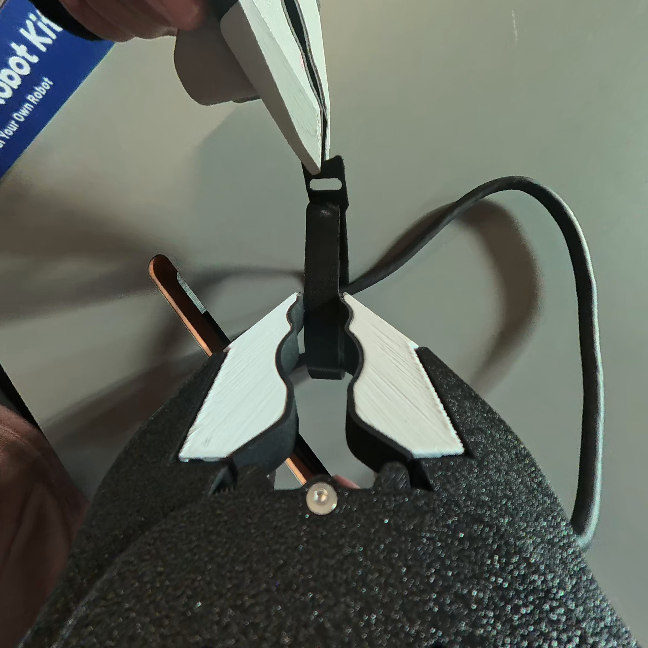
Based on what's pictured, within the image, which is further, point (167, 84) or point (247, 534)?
point (167, 84)

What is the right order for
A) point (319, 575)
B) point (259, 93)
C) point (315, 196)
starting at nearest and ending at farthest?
point (319, 575) < point (259, 93) < point (315, 196)

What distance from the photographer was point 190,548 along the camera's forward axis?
1.77 inches

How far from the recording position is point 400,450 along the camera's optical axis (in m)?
0.064

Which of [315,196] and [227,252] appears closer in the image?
[315,196]

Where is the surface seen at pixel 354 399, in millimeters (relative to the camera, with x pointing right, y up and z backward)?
(9, -22, -77)

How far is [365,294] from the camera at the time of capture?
0.587ft

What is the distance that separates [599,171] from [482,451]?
19.0 centimetres

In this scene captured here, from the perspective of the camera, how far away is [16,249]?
23.1 centimetres

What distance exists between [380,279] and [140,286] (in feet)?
0.595

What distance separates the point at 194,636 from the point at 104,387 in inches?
9.29

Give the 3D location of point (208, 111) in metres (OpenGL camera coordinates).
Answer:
(-0.085, 0.156, -0.199)

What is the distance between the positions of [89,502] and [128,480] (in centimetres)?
23.9

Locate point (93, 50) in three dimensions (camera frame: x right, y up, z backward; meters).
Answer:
(-0.193, 0.229, -0.228)

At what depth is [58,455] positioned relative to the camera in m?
0.222

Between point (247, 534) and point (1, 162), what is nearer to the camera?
point (247, 534)

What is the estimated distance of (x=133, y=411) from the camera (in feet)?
0.688

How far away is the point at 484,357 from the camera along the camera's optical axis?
0.166 m

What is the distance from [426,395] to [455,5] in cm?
24.1

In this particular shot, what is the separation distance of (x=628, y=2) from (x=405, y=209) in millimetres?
161

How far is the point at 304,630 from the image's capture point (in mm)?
37

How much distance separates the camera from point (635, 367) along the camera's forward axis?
15.1cm

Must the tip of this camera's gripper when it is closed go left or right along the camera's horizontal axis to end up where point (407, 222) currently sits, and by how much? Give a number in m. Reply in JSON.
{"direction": "right", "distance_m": 0.054}

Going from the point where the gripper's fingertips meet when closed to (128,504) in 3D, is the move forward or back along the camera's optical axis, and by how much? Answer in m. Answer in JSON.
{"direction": "back", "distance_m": 0.099}

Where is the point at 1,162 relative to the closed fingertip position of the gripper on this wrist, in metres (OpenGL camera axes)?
(-0.286, 0.129, -0.088)

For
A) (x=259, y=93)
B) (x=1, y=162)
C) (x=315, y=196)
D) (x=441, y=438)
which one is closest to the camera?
(x=441, y=438)

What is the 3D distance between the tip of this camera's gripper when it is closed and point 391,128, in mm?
123
